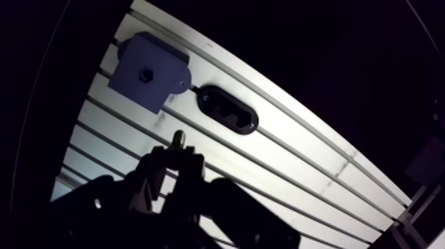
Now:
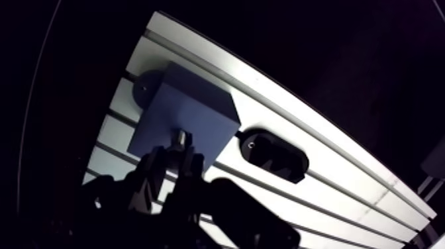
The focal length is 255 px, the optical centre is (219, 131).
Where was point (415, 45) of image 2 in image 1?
[398, 56]
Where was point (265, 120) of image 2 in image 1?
[219, 79]
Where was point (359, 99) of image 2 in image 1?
[344, 108]
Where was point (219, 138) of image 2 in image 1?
[172, 75]
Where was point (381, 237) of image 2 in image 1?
[352, 219]
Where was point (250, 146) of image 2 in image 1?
[205, 99]
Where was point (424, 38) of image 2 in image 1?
[407, 49]
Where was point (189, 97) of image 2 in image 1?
[151, 44]
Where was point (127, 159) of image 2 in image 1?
[111, 113]
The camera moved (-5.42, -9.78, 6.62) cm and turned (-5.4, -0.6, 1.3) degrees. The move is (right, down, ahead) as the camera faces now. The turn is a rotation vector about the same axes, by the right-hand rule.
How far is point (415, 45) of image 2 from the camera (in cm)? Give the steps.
Match in image 1: (398, 56)
Lens distortion: too large to triangulate
Estimated depth ≈ 116.2 cm
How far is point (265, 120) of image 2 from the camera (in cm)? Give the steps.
Match in image 1: (219, 79)
Lens distortion: small
Corrected for the turn = (219, 79) rotated by (5.4, 0.6, -1.3) degrees = (220, 53)
Parallax in y = 53 − 120 = -67 px
Pixels from centre = 53 − 131 = -78 px
Depth = (focal length × move down − pixels from centre × move ahead) / parallax = (255 × (-9.78) − (-78) × 6.62) / (-67) = (-2493.9 − (-516.36)) / (-67) = -1977.54 / (-67) = 29.5 cm
